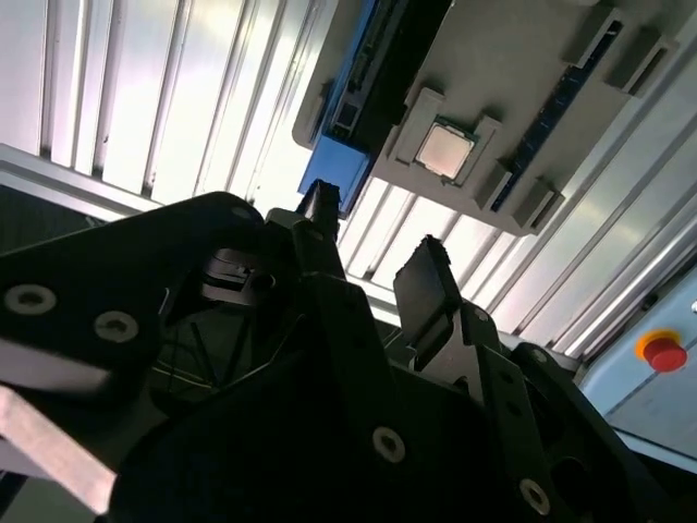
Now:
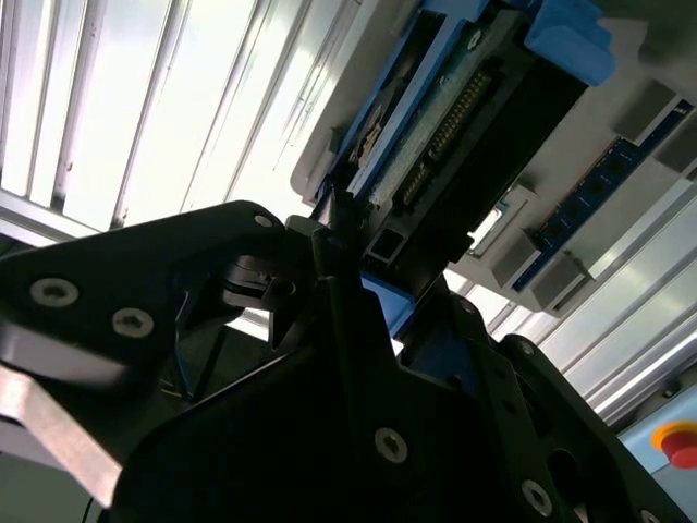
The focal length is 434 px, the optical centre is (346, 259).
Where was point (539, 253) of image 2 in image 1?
[510, 174]
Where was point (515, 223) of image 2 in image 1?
[488, 153]
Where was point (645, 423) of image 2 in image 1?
[628, 336]
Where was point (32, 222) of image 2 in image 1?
[77, 190]
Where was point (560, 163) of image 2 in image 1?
[520, 95]
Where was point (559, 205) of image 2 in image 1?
[524, 133]
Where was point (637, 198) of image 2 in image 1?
[594, 121]
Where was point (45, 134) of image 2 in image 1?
[84, 112]
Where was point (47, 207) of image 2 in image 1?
[89, 175]
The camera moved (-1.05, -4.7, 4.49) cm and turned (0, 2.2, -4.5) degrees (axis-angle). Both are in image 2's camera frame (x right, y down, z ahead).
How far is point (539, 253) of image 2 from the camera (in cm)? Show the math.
Same point in image 1: (510, 174)
Lens distortion: small
Without the rotation = (510, 174) rotated by (0, -2.2, 4.5) degrees = (497, 187)
Parallax in y = 187 - 253 = -66 px
Pixels from centre = 187 - 259 = -72 px
Depth = (focal length * move down - pixels from centre * move ahead) / parallax = (434 * (-4.7) - (-72) * 4.49) / (-66) = (-2039.8 - (-323.28)) / (-66) = -1716.52 / (-66) = 26.0 cm
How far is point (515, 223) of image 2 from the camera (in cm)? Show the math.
Same point in image 1: (488, 153)
Lens distortion: small
Without the rotation = (488, 153) rotated by (0, -2.2, 4.5) degrees = (478, 165)
Parallax in y = 165 - 223 = -58 px
Pixels from centre = 165 - 259 = -94 px
Depth = (focal length * move down - pixels from centre * move ahead) / parallax = (434 * (-4.7) - (-94) * 4.49) / (-58) = (-2039.8 - (-422.06)) / (-58) = -1617.74 / (-58) = 27.9 cm
